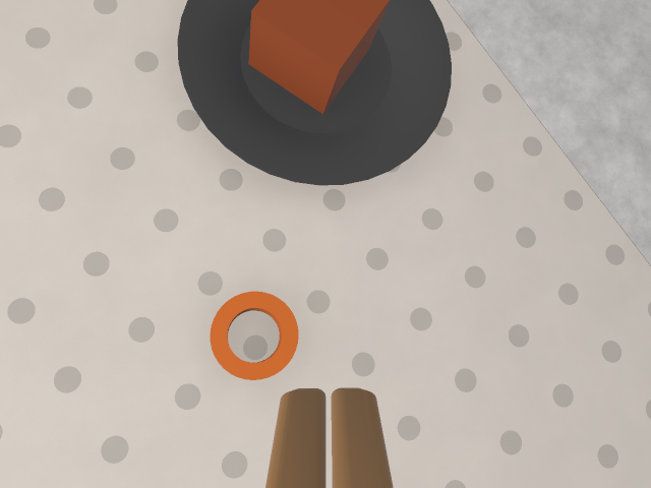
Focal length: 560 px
Question: Find the distance between the block at 312,44 and the plate at 293,130. Use m.
Answer: 0.066

Question: Roughly how far is the spot at pixel 38,320 from the spot at pixel 448,349 in the actual scene in m?
Answer: 0.254

Question: how far is it the spot at pixel 333,20 to the spot at pixel 20,424
Use m.
Answer: 0.294

Question: State how much farther from the camera the plate at 293,130 is than the block at 312,44. Use m.
Answer: 0.051

Question: From this vantage point, how far off is the spot at pixel 38,320 in m?
Answer: 0.331

